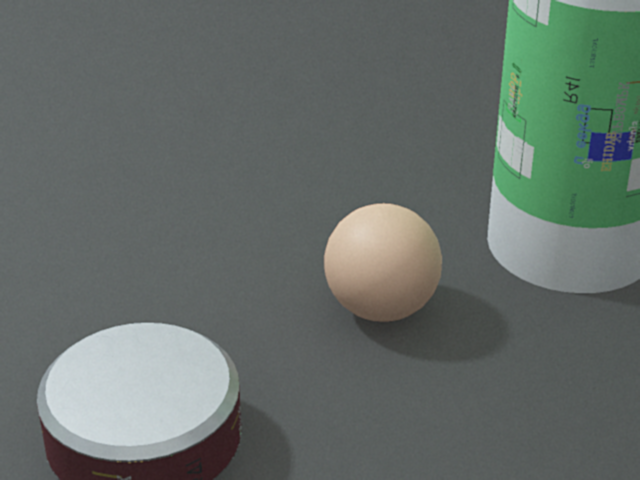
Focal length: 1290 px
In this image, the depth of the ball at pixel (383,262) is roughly 59.7 cm.
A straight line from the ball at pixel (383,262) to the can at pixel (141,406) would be 13.4 cm long.
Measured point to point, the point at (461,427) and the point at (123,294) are 18.8 cm apart.
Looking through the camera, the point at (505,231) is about 65.8 cm away.
